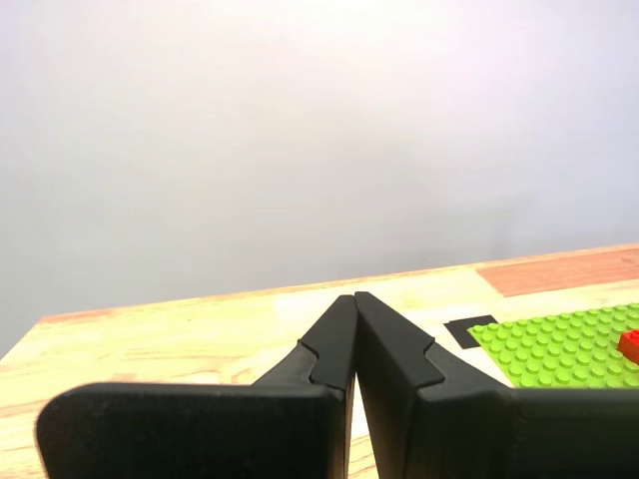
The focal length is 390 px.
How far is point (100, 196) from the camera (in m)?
0.938
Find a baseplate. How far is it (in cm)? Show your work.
Position in the image: (566, 349)
Edges: (481, 345), (616, 345)
Span in the image = 616 − 481 = 135 px
True span ≈ 12.2 cm
Distance from the camera = focal length × true span / span in the image = 390 × 12.2 / 135 = 35.2 cm
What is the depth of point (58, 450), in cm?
3.7
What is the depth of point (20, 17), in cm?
80.0
